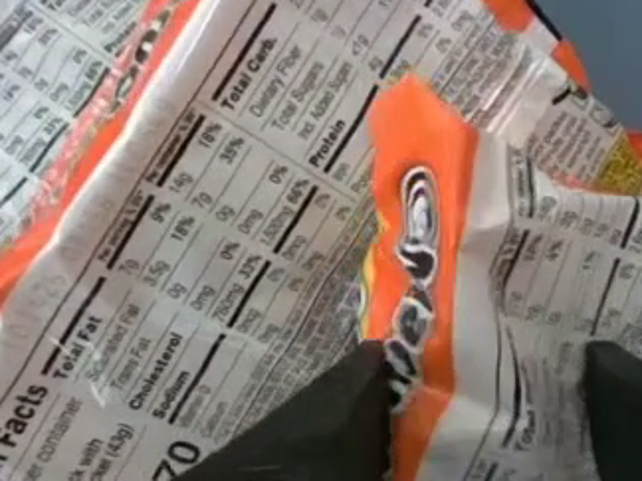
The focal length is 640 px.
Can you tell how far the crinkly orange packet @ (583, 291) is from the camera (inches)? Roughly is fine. Approximately 4 inches
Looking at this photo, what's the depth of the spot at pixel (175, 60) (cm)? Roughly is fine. Approximately 11 centimeters
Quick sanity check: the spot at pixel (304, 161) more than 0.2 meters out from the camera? Nope
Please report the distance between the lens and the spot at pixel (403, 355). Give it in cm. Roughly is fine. Approximately 10 centimeters
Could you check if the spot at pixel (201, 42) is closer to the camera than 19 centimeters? Yep
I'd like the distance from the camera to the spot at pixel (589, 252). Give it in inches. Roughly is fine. Approximately 4 inches
